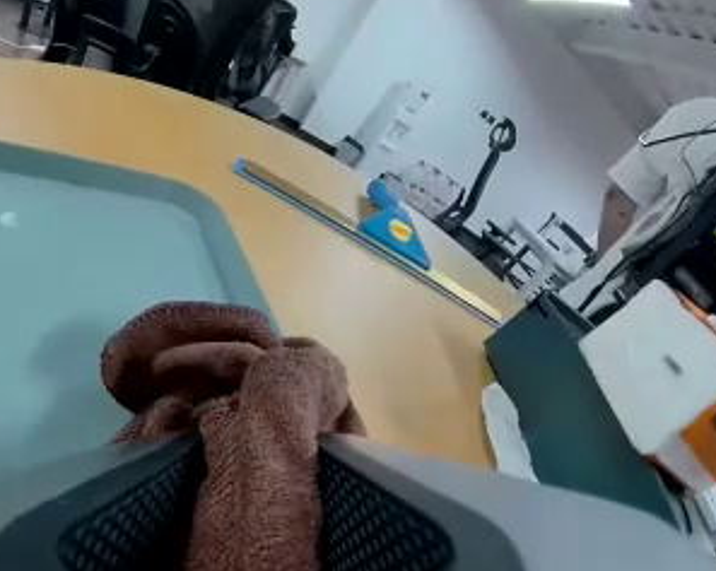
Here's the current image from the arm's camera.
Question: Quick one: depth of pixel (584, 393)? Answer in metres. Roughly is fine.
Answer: ~0.24 m

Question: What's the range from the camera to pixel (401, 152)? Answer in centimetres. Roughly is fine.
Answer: ~413 cm

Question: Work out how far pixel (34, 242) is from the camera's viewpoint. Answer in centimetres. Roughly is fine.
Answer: ~12 cm

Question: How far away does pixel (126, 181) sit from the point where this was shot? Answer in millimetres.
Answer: ~183 mm

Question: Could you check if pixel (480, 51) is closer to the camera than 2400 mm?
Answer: no

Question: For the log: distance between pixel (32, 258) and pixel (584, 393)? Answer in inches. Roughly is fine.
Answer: ~13 in

